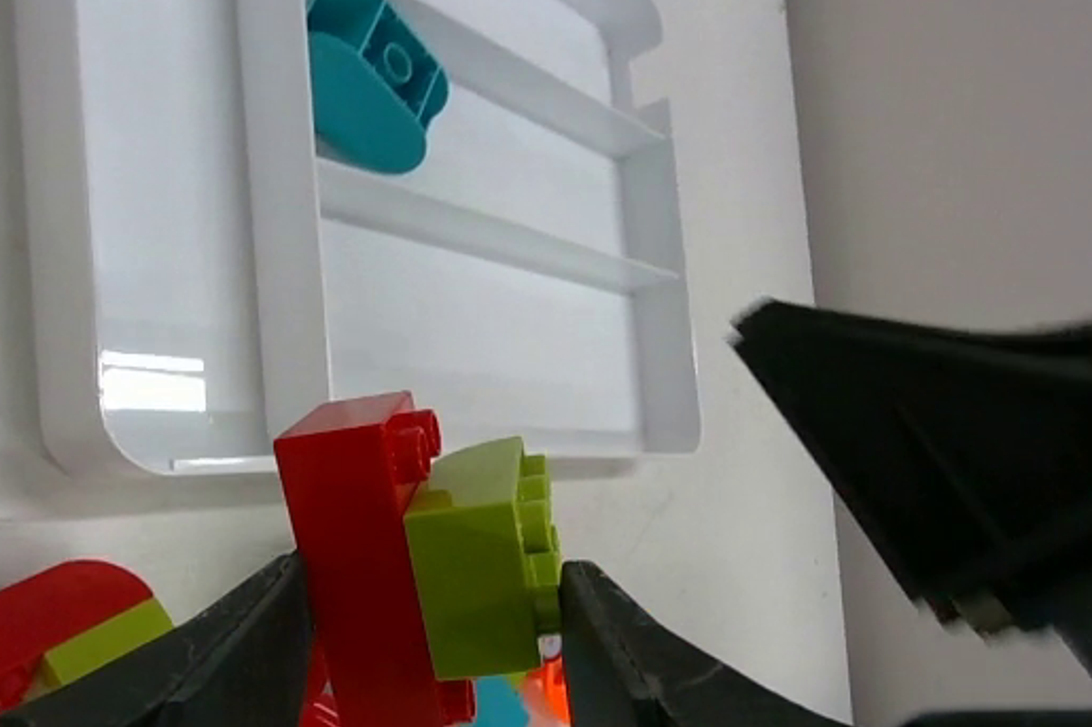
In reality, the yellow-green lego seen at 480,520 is 25 mm wide.
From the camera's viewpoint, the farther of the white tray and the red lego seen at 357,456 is the white tray.
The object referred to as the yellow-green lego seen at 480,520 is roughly 45 mm long.
